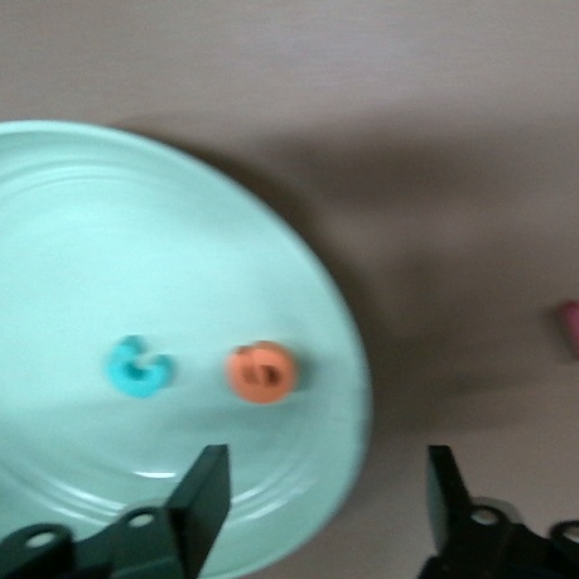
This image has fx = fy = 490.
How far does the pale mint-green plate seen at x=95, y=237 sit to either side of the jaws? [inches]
left 3.4 inches

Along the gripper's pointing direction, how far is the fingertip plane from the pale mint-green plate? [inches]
0.9 inches

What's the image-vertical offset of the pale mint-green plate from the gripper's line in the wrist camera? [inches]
up 3.0 inches

